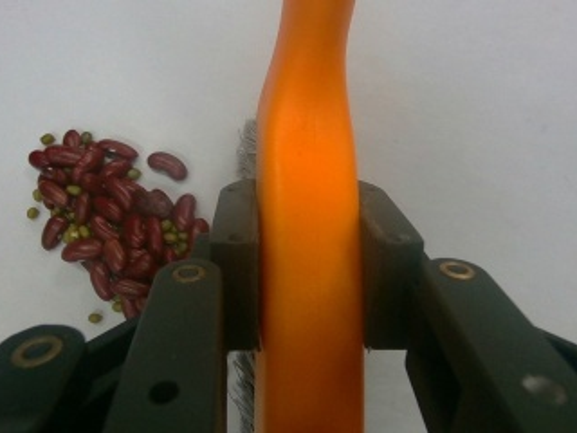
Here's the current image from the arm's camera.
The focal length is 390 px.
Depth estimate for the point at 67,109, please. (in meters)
0.162 m, roughly.
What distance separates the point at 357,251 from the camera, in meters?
That's 0.085 m.
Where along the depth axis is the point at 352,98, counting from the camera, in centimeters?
Approximately 16.7 cm.
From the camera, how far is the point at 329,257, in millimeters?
82 mm from the camera.
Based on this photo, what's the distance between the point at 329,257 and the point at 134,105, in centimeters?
I'd say 12.3 cm.
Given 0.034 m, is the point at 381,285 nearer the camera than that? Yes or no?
No
